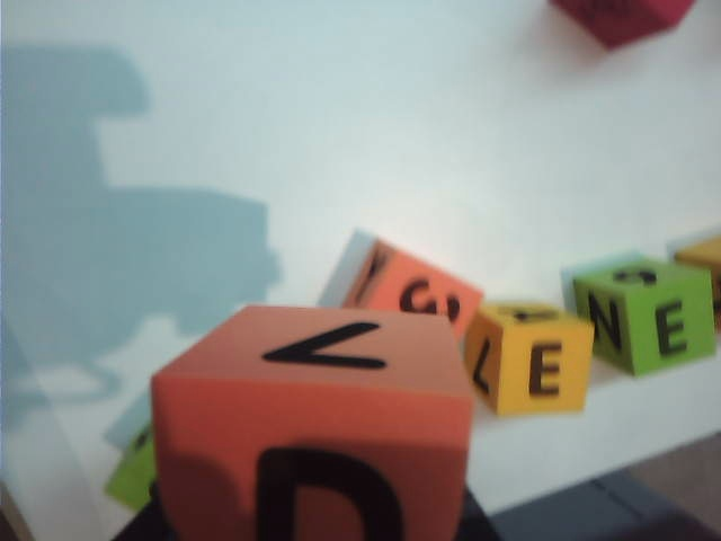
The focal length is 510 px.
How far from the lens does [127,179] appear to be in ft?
0.854

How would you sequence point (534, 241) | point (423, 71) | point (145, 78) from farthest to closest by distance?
1. point (534, 241)
2. point (423, 71)
3. point (145, 78)

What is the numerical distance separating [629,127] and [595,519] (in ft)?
1.732

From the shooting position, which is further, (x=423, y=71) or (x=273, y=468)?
(x=423, y=71)

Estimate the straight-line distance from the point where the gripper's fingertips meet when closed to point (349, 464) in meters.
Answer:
0.017

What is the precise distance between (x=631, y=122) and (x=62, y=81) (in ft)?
1.005

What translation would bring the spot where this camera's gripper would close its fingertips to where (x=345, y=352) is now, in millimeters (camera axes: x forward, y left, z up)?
(1, -5, 23)

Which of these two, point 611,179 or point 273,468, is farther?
point 611,179

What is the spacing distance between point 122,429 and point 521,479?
0.806 feet

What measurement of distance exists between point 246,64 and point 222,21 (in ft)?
0.073

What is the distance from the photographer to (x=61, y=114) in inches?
9.83

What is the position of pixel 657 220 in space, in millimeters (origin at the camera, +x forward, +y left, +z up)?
(317, -177, 32)

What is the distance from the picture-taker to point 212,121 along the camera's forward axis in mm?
262

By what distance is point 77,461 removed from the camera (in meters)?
0.283

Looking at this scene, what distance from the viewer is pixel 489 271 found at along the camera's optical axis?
0.304 m

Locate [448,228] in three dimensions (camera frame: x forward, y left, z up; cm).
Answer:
(29.5, -4.5, 2.5)

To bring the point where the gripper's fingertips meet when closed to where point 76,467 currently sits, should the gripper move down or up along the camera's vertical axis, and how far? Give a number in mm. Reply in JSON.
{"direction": "down", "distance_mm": 70}

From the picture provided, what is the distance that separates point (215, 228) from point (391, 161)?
0.102m

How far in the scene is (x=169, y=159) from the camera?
0.859 ft

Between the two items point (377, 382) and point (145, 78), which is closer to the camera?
point (377, 382)

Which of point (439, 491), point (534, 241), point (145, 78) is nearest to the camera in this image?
point (439, 491)

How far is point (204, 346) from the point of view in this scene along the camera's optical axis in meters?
0.095

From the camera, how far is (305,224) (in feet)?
0.919

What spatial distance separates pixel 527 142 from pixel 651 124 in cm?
7.8

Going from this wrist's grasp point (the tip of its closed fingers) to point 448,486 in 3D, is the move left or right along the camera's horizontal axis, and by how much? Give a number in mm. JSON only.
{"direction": "right", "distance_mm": 22}

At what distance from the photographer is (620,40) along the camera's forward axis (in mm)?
277

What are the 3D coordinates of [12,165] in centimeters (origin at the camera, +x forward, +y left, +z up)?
(25.0, 17.4, 5.2)
